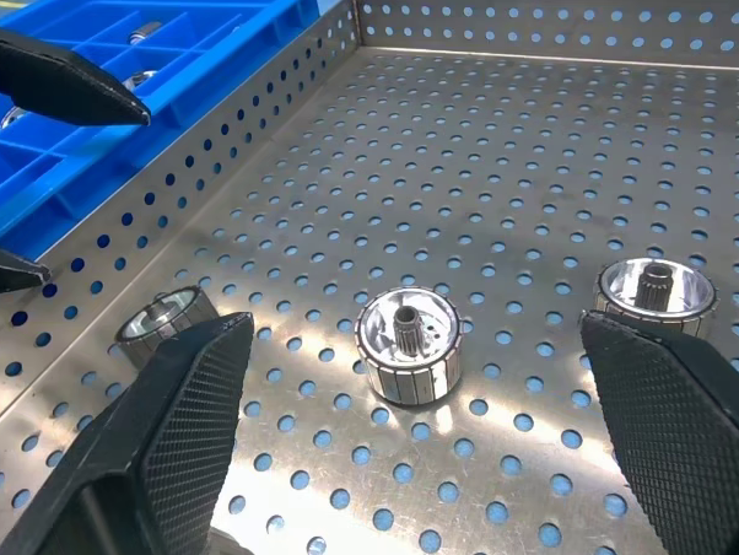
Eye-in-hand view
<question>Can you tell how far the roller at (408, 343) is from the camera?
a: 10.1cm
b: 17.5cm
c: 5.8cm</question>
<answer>b</answer>
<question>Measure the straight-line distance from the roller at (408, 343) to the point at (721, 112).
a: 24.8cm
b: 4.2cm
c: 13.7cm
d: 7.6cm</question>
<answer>a</answer>
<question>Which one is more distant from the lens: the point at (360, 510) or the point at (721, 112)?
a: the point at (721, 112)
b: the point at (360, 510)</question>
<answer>a</answer>
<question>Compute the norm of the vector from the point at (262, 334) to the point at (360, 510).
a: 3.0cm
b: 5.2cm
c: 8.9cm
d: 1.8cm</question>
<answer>c</answer>
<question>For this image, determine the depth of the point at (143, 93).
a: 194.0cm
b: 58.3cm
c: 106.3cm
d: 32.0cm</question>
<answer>d</answer>
